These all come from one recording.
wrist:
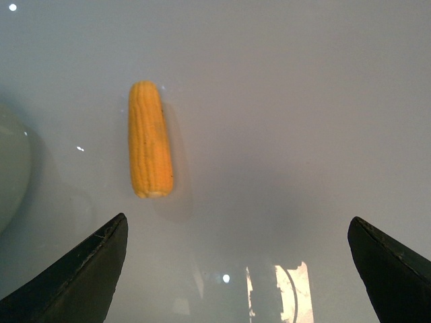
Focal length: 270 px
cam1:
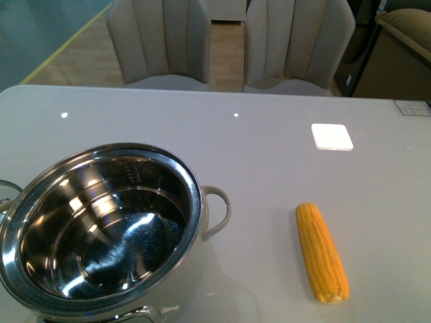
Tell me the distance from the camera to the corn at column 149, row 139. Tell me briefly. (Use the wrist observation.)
Roughly 12.6 inches.
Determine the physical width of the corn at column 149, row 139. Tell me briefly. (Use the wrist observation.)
I'd estimate 1.9 inches.
